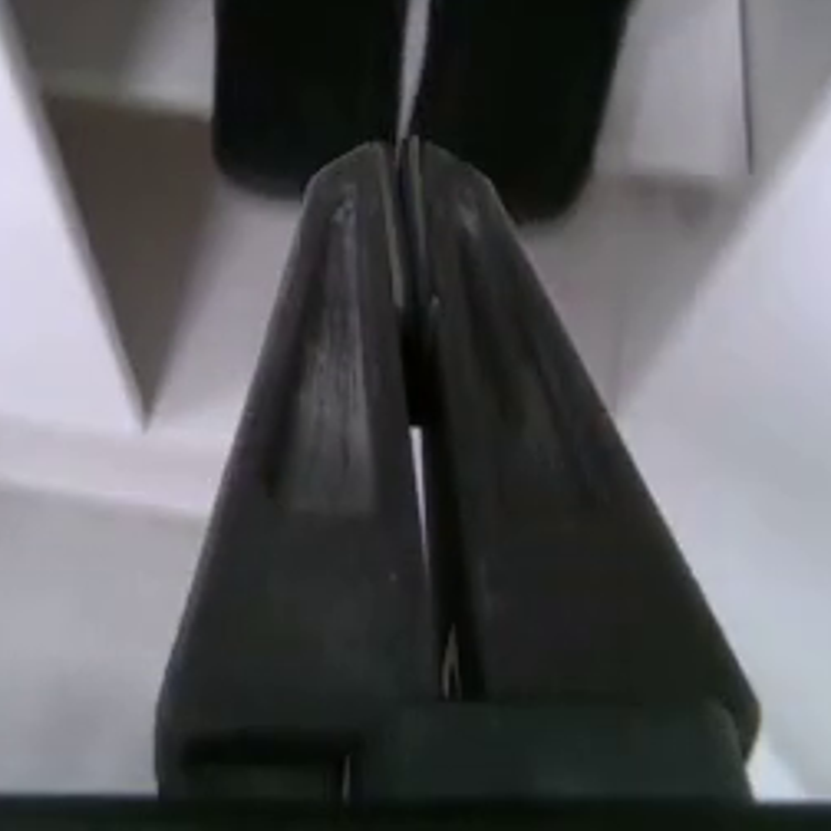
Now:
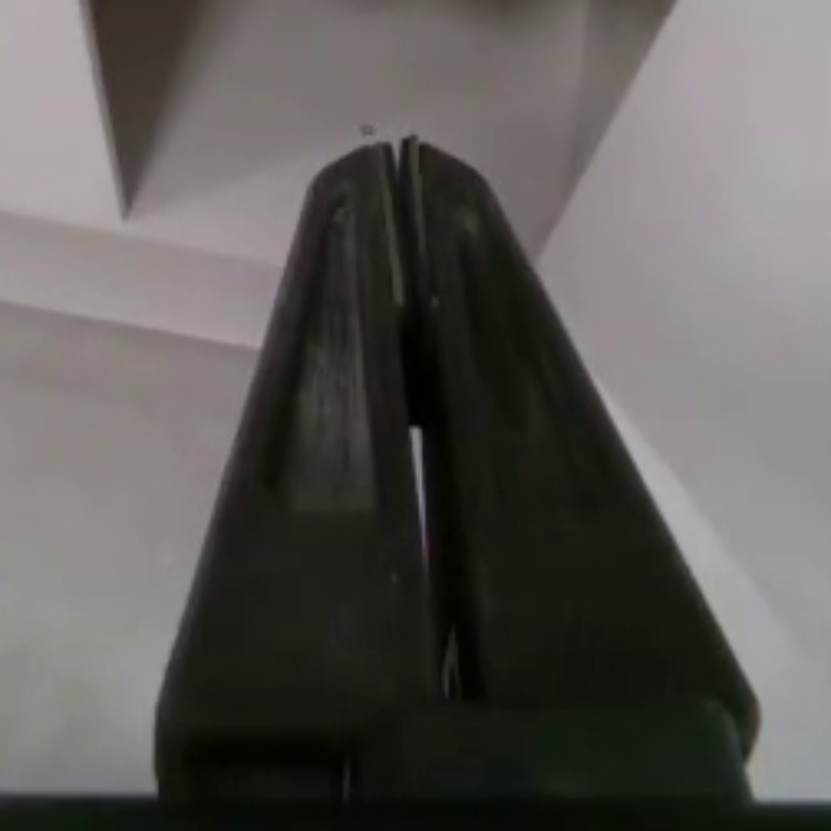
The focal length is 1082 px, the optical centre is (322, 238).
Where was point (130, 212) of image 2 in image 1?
[149, 421]
